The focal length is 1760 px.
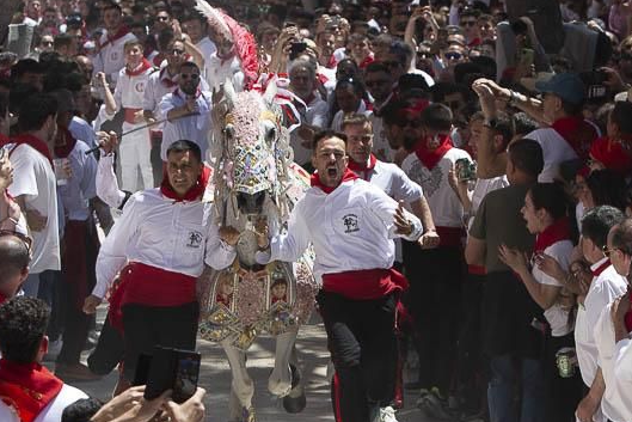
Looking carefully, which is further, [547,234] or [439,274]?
[439,274]

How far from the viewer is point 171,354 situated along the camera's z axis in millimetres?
5029

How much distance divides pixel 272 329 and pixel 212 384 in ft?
8.45

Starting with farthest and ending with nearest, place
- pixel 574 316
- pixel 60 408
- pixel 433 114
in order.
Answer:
1. pixel 433 114
2. pixel 574 316
3. pixel 60 408

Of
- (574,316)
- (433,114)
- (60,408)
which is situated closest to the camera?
(60,408)

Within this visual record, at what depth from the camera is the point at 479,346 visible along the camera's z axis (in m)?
10.9

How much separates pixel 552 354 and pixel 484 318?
546mm

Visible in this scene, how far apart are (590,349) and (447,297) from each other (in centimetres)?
320

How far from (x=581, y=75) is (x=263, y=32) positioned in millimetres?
6156

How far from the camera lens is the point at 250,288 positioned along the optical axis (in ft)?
32.4

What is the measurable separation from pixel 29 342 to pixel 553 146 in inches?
218

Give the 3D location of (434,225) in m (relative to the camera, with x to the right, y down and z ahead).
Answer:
(0.73, 0.09, 10.94)

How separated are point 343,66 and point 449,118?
433 centimetres

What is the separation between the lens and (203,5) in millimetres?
11031

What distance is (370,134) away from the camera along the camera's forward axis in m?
10.6

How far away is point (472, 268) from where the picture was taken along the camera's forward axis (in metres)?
10.7

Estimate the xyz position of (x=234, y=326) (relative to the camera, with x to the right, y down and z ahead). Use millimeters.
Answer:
(-458, 653, 9910)

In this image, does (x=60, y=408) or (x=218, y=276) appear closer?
(x=60, y=408)

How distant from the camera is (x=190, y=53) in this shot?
1441cm

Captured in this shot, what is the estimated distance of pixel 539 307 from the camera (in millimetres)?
9664

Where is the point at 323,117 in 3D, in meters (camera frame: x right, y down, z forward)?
(0.06, -0.74, 14.05)

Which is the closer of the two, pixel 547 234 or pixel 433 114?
pixel 547 234

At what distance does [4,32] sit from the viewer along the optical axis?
684 inches
